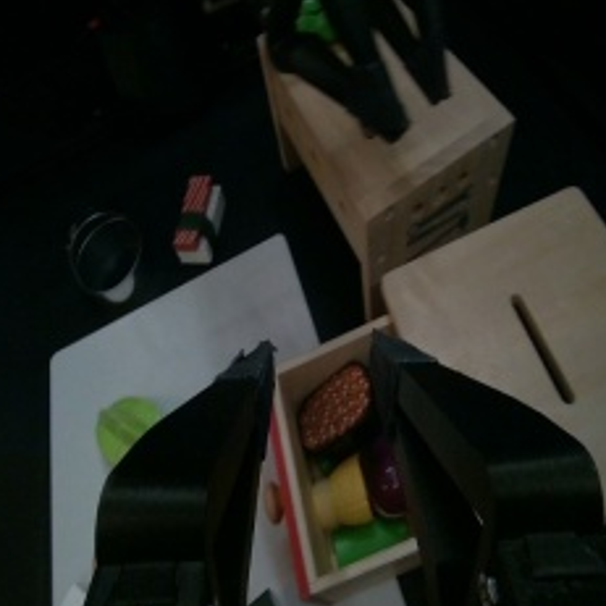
(1) How far into the scene is the spot at pixel [549, 481], counting from the camera? In mm, please. Leave out the unit.
Solution: 71
(2) Who is nearer to the camera, the spot at pixel [373, 221] or the spot at pixel [358, 575]?
Solution: spot at pixel [358, 575]
(3) i need the depth for the spot at pixel [40, 523]
In mm, please. Leave out the unit.
Solution: 369
(4) Need depth of the spot at pixel [528, 303] from the camera. In mm, please. Leave out the unit.
Solution: 257
